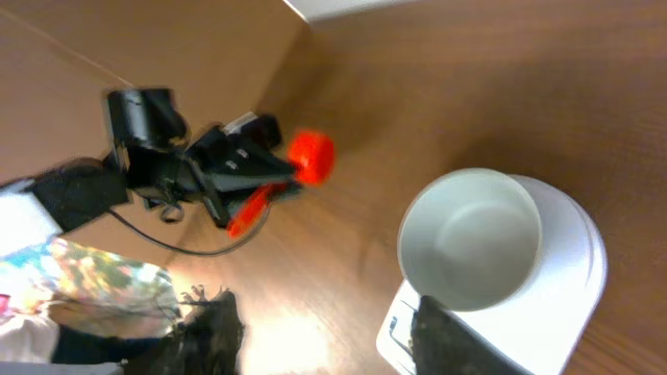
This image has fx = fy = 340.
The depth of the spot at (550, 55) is 0.376 meters.
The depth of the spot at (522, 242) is 0.276 meters.
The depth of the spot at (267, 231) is 0.643 meters.
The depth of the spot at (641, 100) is 0.297 meters.
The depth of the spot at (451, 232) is 0.326 meters.
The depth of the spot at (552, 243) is 0.263 meters.
